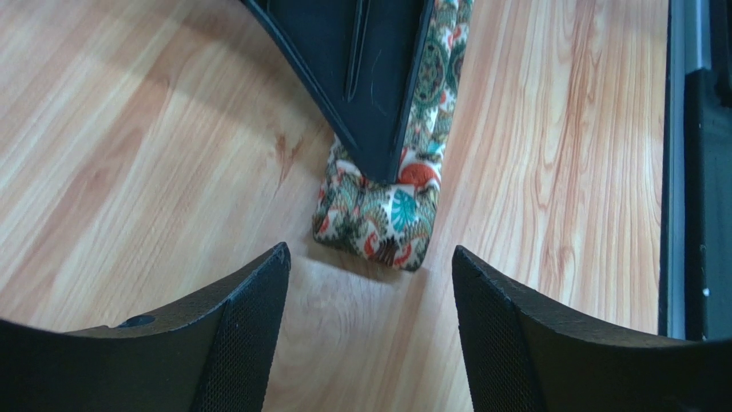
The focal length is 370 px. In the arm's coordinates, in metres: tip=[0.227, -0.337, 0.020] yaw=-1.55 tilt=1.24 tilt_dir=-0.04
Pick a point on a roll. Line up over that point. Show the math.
Roll: pixel (387, 214)
Spot straight below the gripper: (368, 257)
Error right in the picture ~ 0.005 m
Error up in the picture ~ 0.016 m
Picture right, in the arm's axes = (cos(yaw), sin(yaw)) = (cos(-1.55), sin(-1.55)) = (0.021, -1.000)
Picture up, in the arm's axes = (-sin(yaw), cos(yaw)) = (1.000, 0.021)
Move = error right * picture right + error up * picture up = 0.005 * (0.021, -1.000) + 0.016 * (1.000, 0.021) = (0.016, -0.005) m
New position = tip + move = (0.227, -0.337) + (0.016, -0.005) = (0.243, -0.342) m
Length of the move = sqrt(0.016**2 + (-0.005)**2) = 0.017 m
Lined up to begin with (within 0.02 m)? 0.017 < 0.02, so yes
